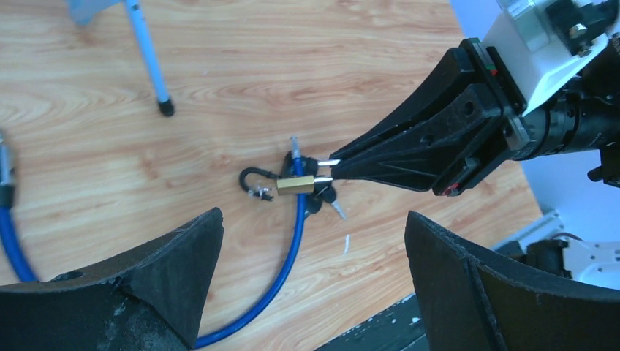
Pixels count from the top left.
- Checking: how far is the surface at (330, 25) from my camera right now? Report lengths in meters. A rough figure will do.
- Maybe 0.59 m.
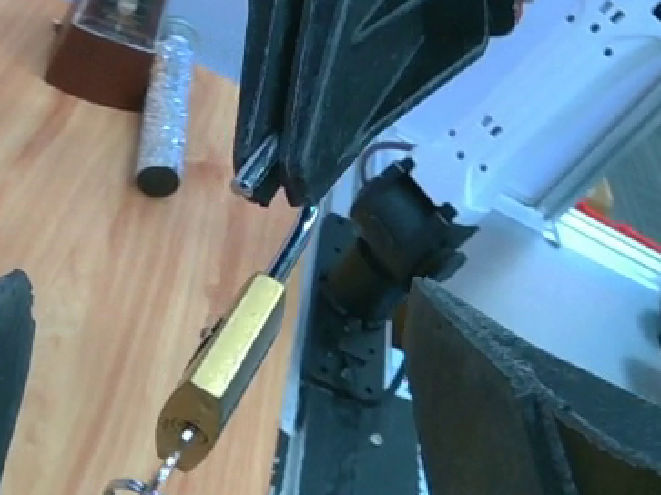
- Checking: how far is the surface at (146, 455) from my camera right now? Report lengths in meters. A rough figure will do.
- Maybe 0.51 m.
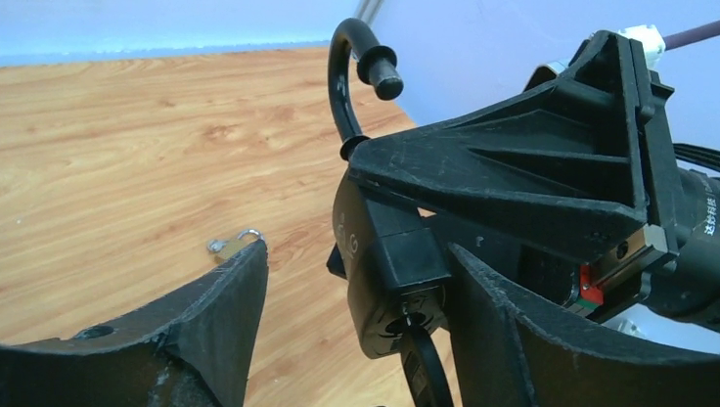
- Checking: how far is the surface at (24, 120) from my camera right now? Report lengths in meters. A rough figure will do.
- Maybe 0.43 m.
